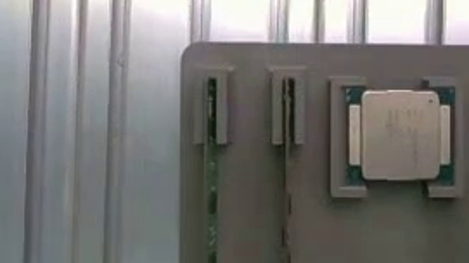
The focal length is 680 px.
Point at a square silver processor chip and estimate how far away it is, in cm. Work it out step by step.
Position in the image: (402, 142)
Endpoints: (401, 90), (401, 180)
Span in the image = 180 − 90 = 90 px
Physical span ≈ 4.3 cm
Distance from the camera = focal length × physical span ÷ span in the image = 680 × 4.3 ÷ 90 = 32.5 cm
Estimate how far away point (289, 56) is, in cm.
33.8
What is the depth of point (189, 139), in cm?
33.6
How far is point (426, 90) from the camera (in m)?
0.331
